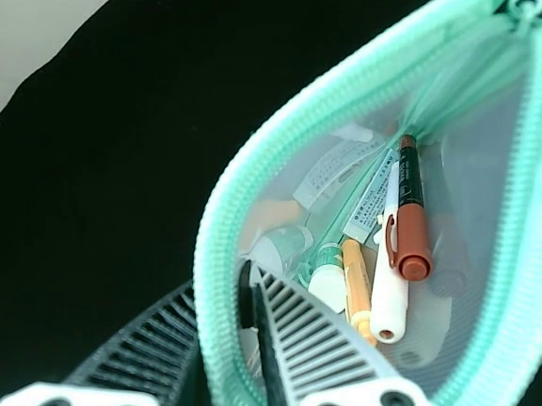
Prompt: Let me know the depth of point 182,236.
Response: 286 millimeters

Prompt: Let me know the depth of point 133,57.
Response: 294 millimeters

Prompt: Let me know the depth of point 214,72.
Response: 276 millimeters

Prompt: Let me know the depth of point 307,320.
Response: 103 millimeters

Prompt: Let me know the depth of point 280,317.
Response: 105 millimeters

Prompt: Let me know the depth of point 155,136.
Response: 289 millimeters

